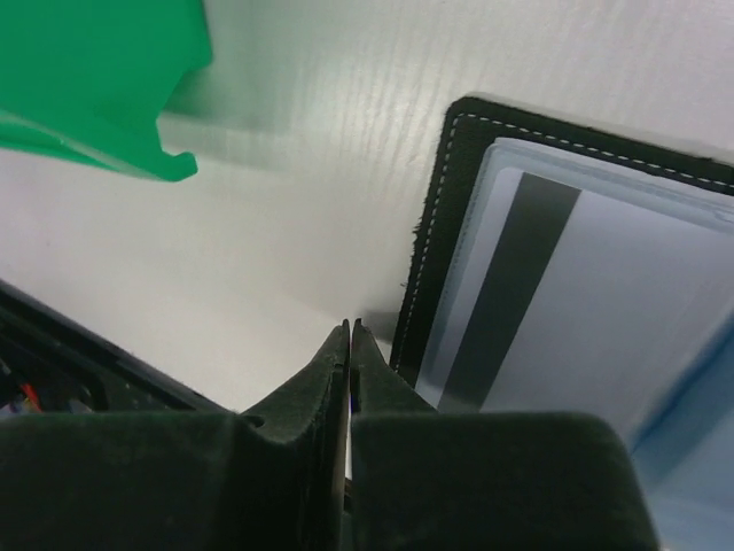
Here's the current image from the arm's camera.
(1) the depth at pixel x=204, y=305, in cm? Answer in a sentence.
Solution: The camera is 18.9 cm from pixel x=204, y=305.
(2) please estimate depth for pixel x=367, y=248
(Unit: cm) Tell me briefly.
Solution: Depth: 13.7 cm.
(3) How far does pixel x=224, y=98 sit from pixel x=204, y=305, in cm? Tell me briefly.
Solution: Close to 9.0 cm.
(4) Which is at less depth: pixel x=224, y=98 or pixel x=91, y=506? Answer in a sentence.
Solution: The closer one is pixel x=91, y=506.
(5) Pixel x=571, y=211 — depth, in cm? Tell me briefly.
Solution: Maybe 10.0 cm.
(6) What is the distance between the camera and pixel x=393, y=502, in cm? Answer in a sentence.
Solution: Its depth is about 3.0 cm.
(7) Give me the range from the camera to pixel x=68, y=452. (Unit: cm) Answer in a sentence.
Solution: Pixel x=68, y=452 sits about 3.2 cm away.
